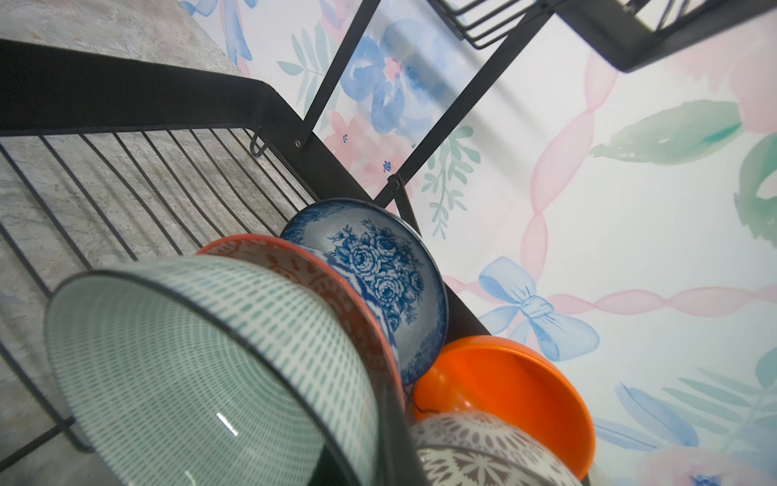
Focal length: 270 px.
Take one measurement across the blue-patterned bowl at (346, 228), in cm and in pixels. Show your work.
Physical span ≈ 10.2 cm
Opposite edges: (320, 201), (442, 347)
Span in pixels = √((442 - 320)² + (347 - 201)²) = 190 px
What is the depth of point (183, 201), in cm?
21.6
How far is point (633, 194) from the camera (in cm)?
25.1
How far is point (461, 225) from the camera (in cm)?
33.0
